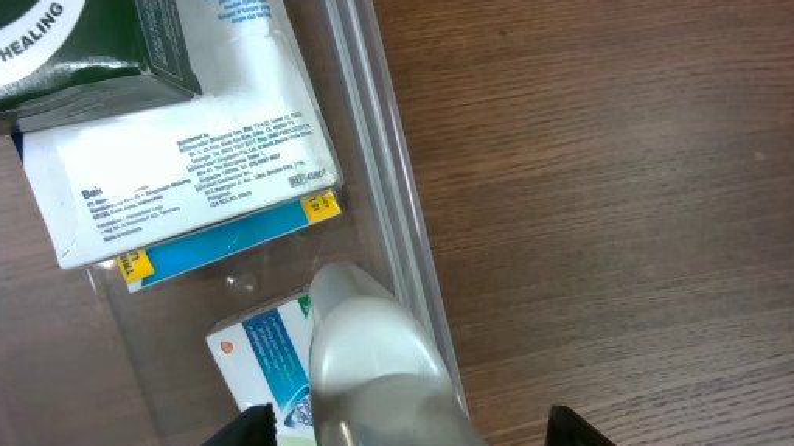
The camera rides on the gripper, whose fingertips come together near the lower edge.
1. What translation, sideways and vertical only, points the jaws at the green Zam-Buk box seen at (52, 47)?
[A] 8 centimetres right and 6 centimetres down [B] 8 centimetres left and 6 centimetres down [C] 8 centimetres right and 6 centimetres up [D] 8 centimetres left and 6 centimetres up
D
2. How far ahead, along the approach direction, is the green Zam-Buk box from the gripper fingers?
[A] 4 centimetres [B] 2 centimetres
A
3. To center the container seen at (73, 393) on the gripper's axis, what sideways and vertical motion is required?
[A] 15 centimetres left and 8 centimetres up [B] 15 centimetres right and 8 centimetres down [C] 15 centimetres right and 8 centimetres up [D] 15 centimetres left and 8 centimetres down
D
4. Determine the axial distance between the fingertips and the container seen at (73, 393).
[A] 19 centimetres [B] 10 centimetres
B
